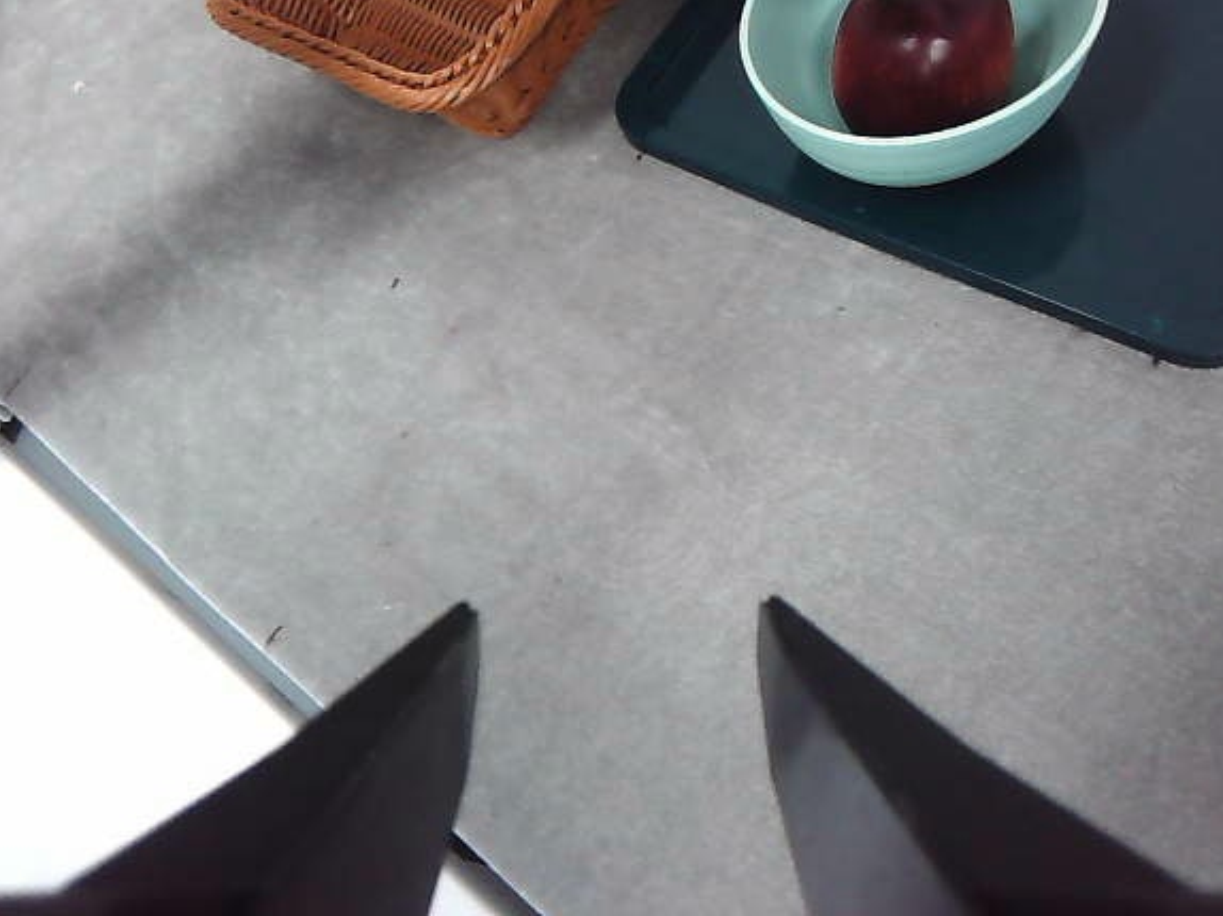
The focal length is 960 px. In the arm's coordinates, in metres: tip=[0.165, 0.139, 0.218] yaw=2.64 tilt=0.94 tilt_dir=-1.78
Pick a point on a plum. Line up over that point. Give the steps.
Plum: pixel (925, 47)
Where the gripper would land: (850, 811)
Offset right in the image ≈ 0.058 m
Offset up in the image ≈ 0.222 m
Image right, in the arm's axes = (cos(yaw), sin(yaw)) = (cos(2.64), sin(2.64)) = (-0.877, 0.481)
Image up, in the arm's axes = (-sin(yaw), cos(yaw)) = (-0.481, -0.877)
Move = offset right × image right + offset up × image up = 0.058 × (-0.877, 0.481) + 0.222 × (-0.481, -0.877) = (-0.158, -0.167) m
Target = tip + move = (0.165, 0.139) + (-0.158, -0.167) = (0.007, -0.028) m
Distance to move = √((-0.158)² + (-0.167)²) = 0.230 m
Lined up to begin with (within 0.02 m)? 0.230 ≥ 0.02, so no
